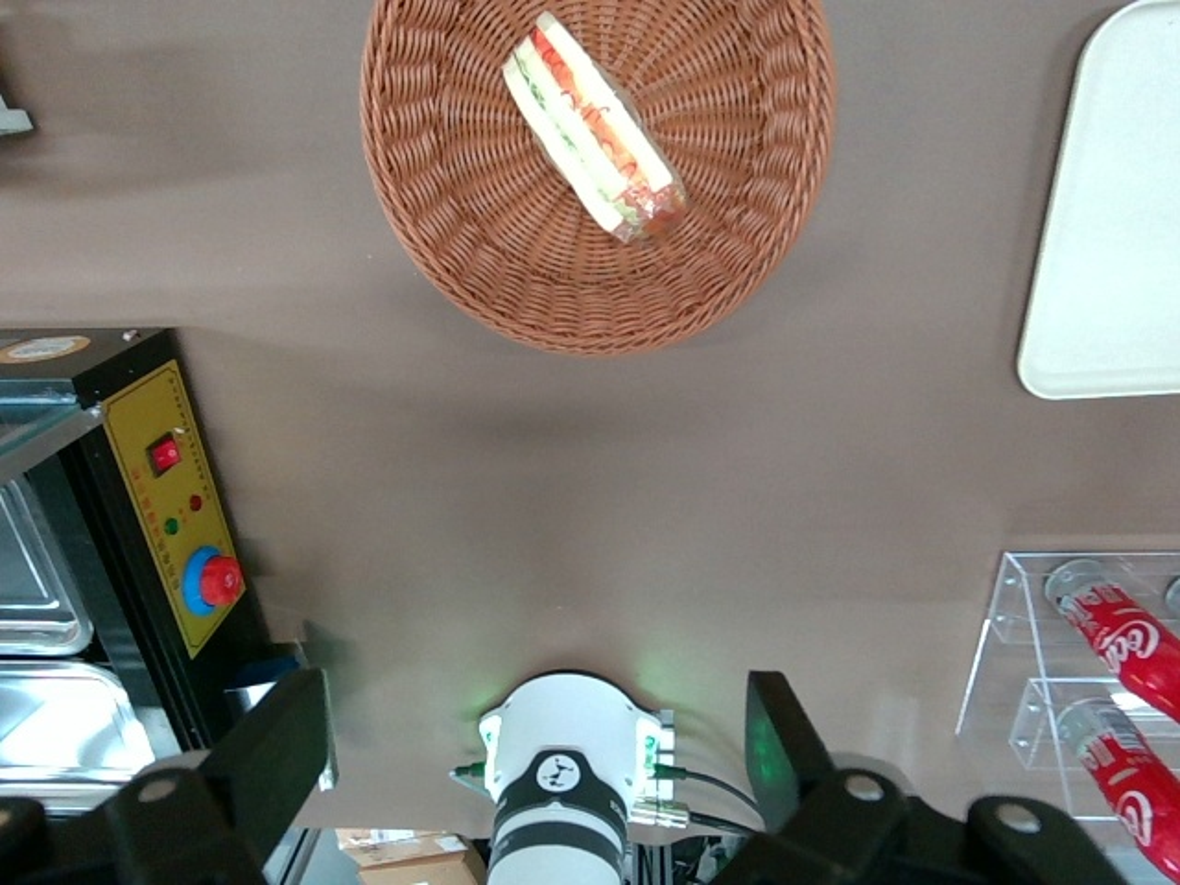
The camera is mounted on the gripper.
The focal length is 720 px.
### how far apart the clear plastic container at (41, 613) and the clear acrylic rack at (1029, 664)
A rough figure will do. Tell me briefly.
Just about 87 cm.

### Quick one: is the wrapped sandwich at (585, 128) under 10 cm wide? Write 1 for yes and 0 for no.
1

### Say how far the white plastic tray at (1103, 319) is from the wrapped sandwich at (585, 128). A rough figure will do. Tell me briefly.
Around 42 cm.

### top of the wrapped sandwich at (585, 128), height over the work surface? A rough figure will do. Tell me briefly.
It reaches 13 cm.

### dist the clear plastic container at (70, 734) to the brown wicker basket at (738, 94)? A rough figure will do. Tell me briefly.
75 cm

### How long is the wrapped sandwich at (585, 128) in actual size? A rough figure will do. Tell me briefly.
Maybe 15 cm.

